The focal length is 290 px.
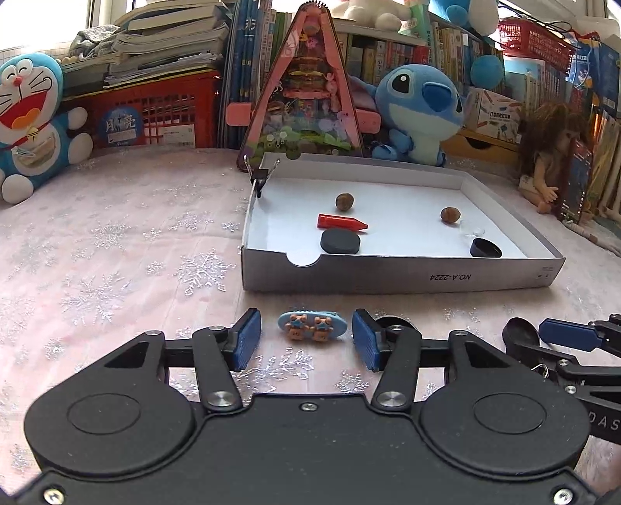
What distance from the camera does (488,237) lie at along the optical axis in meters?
0.288

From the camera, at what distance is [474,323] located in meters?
0.180

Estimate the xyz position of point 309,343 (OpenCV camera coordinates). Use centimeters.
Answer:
(0.1, 5.7, 16.1)

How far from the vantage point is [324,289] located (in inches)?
7.54

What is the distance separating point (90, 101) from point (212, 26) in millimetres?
259

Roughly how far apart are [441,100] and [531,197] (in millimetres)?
275

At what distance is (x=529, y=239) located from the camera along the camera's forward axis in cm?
25.7

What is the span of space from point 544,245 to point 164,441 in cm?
34.2

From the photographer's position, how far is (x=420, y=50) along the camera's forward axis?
15.94 inches

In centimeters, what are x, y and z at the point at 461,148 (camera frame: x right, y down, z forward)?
(29.6, -18.5, 48.4)

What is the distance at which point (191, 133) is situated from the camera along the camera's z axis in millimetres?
437

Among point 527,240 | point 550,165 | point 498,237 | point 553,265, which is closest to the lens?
point 553,265

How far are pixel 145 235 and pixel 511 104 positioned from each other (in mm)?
672

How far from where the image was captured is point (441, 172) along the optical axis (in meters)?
0.385

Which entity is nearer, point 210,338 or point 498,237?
point 210,338

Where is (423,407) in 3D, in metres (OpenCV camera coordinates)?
(0.026, 0.037, 0.054)

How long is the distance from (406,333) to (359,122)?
1.224ft

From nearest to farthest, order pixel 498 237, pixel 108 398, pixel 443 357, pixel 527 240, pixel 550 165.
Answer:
1. pixel 108 398
2. pixel 443 357
3. pixel 527 240
4. pixel 498 237
5. pixel 550 165

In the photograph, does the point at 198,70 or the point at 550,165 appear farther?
the point at 550,165

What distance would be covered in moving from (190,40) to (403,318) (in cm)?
47.4

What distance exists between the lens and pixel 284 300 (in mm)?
188

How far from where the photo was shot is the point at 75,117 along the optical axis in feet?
1.136

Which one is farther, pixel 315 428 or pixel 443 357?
pixel 443 357
